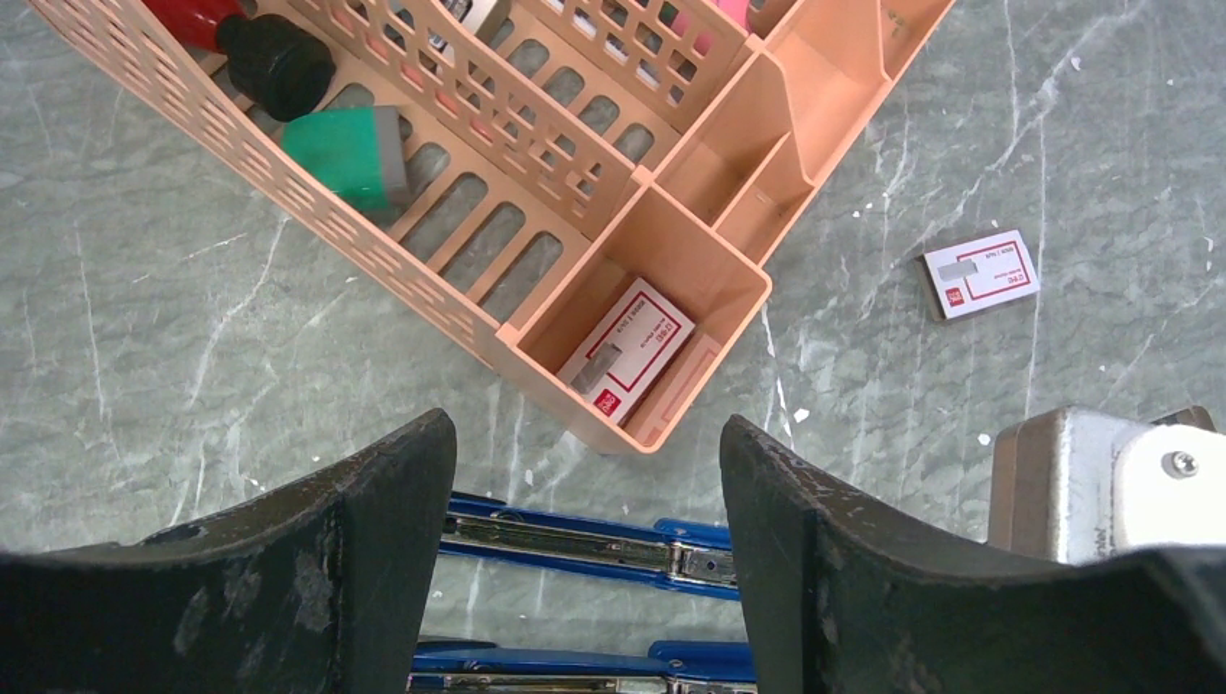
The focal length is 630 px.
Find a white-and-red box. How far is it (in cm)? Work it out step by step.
Position in the image: (619, 360)
Edges: (598, 326), (658, 374)
Apparent span = √((658 - 598)² + (374 - 326)²) = 77 px
True span ≈ 3.7 cm
Distance from the camera = focal length × true span / apparent span = 630 × 3.7 / 77 = 30.3 cm
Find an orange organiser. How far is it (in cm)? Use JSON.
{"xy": [751, 107], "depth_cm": 28.4}
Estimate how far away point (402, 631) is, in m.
0.11
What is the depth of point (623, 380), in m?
0.29
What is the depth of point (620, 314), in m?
0.30
